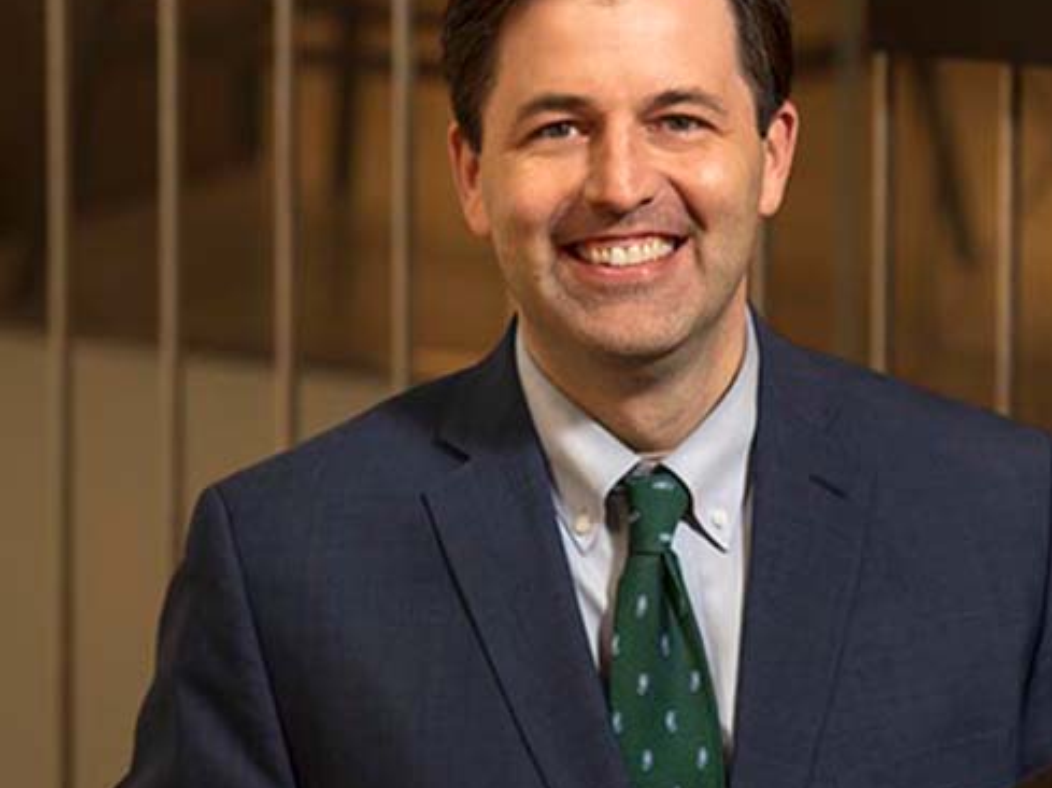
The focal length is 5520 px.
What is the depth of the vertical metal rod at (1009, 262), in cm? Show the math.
Endpoints: (1009, 66), (1003, 412)
Actual size ≈ 29.0 cm
Apparent size = √((1009 - 1003)² + (412 - 66)²) = 346 px
Distance = focal length × actual size / apparent size = 5520 × 29.0 / 346 = 462.7 cm
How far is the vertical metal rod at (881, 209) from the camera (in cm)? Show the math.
Endpoints: (881, 53), (881, 369)
Actual size ≈ 26.7 cm
Apparent size = 369 - 53 = 316 px
Distance = focal length × actual size / apparent size = 5520 × 26.7 / 316 = 466.4 cm
